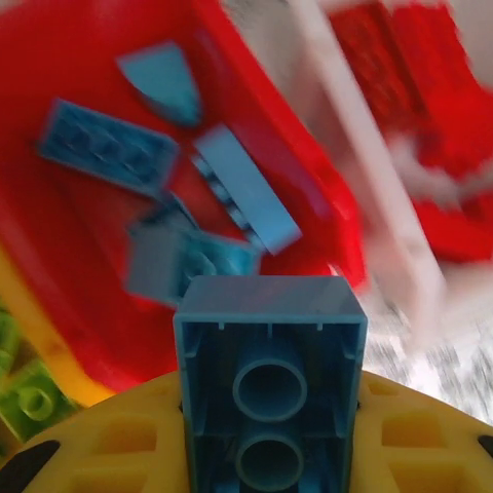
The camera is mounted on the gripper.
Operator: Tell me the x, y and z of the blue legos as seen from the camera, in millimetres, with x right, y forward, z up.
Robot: (-78, 205, 50)
